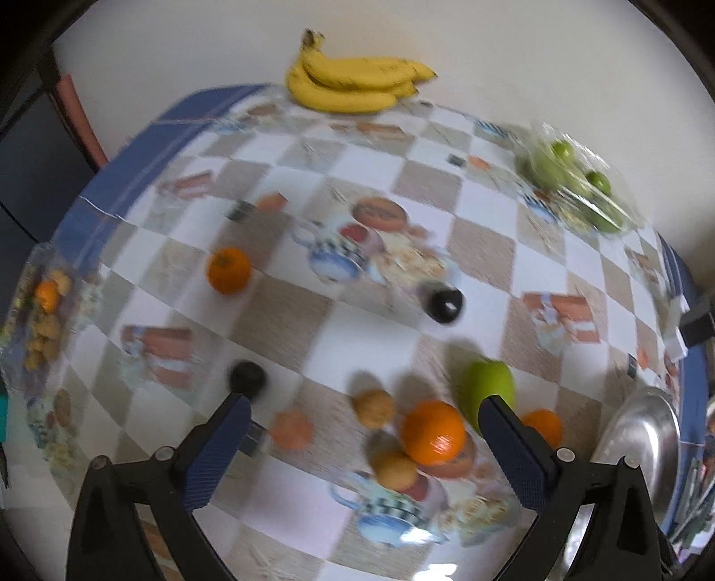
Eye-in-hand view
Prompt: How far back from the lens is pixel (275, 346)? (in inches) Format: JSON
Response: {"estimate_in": 7.5}

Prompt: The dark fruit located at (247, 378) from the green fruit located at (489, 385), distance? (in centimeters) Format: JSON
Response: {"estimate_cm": 15.2}

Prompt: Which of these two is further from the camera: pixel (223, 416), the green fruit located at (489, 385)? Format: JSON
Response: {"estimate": "green fruit located at (489, 385)"}

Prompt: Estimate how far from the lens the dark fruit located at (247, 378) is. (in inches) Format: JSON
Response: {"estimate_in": 6.3}

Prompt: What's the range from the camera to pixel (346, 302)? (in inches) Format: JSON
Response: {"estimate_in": 8.1}

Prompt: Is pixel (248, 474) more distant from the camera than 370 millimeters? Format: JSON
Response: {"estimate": false}

